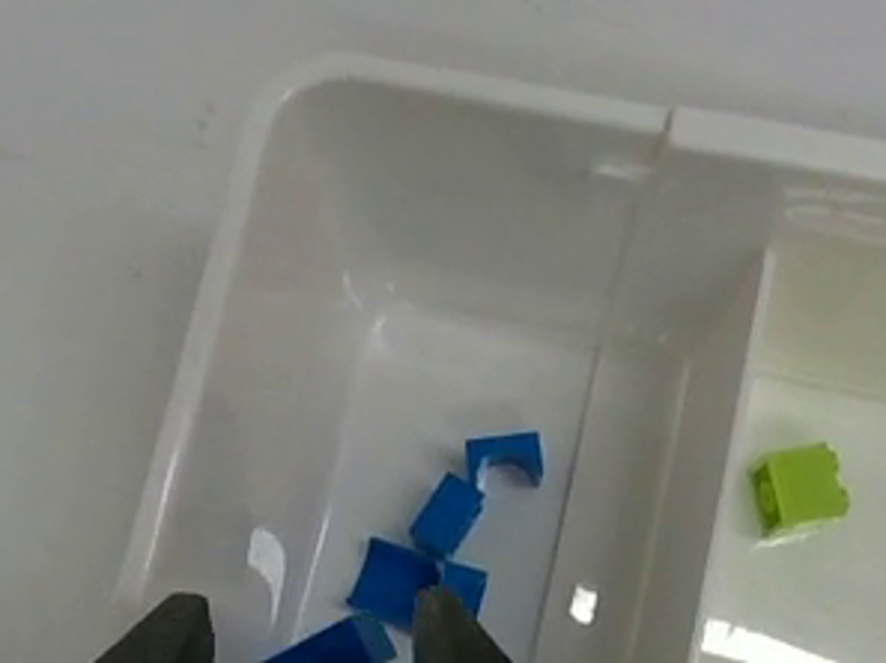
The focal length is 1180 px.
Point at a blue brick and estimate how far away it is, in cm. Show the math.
Location: (448, 515)
Edges: (424, 551), (471, 482)
Apparent span = sqrt((471 - 424)^2 + (551 - 482)^2) = 83 px
Physical span: about 1.8 cm
Distance from the camera = focal length * physical span / apparent span = 1180 * 1.8 / 83 = 25.6 cm
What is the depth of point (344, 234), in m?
0.232
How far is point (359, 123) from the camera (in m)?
0.200
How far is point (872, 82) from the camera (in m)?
0.278
